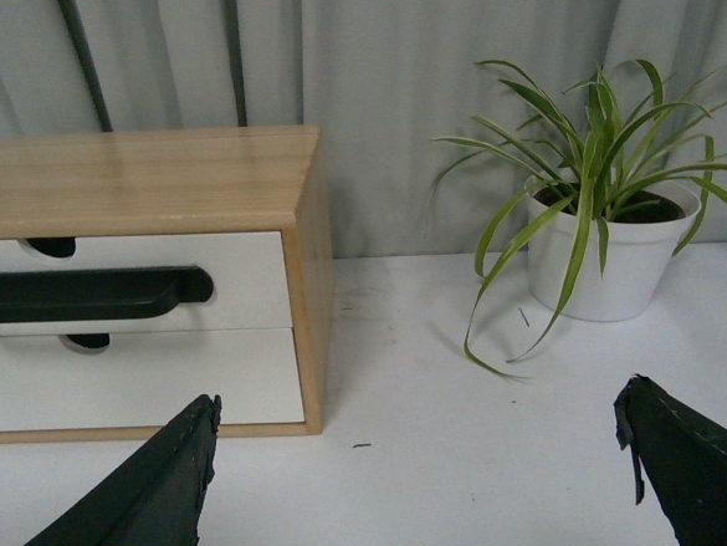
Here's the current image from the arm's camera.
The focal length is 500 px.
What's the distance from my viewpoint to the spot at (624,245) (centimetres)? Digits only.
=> 50.7
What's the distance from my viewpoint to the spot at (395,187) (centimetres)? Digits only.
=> 66.0
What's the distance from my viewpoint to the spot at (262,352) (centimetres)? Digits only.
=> 38.1
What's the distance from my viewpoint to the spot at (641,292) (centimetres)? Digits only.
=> 55.6
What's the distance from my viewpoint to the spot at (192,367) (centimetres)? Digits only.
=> 38.9
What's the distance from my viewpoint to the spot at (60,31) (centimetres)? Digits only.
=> 53.4
